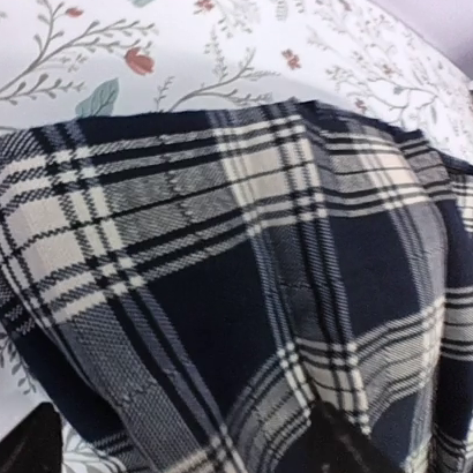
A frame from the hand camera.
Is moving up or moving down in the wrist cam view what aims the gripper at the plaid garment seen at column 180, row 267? up
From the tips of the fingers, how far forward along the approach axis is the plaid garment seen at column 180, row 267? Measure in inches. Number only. 1.3
